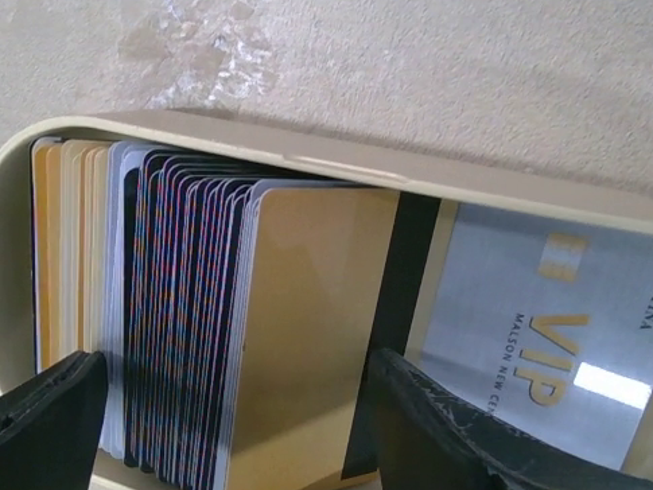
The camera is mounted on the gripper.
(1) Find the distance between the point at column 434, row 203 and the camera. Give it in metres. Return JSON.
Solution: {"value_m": 0.142}
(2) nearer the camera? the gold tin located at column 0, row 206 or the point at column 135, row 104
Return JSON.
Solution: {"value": "gold tin located at column 0, row 206"}
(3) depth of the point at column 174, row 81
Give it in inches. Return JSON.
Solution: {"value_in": 6.4}
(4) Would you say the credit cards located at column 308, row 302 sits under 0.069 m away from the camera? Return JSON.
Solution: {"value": false}
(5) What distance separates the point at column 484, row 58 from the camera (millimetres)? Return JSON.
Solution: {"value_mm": 143}
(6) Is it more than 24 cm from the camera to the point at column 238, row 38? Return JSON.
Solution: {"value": false}
